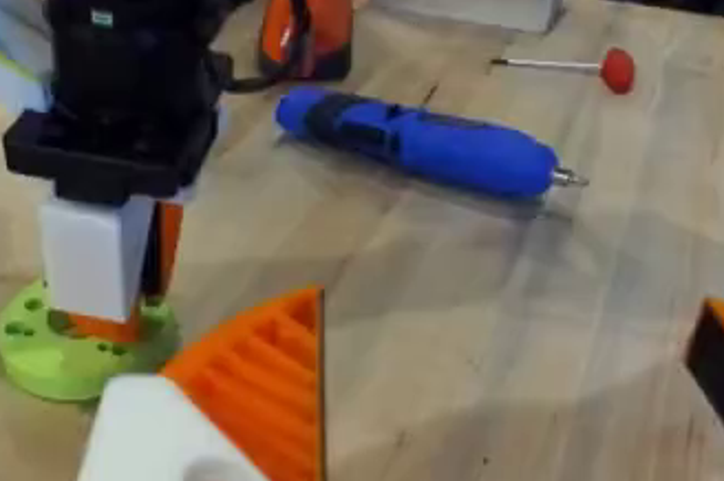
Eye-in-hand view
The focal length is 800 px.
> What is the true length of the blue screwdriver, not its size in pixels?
Around 225 mm
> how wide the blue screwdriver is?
Around 41 mm
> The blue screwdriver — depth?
Around 528 mm
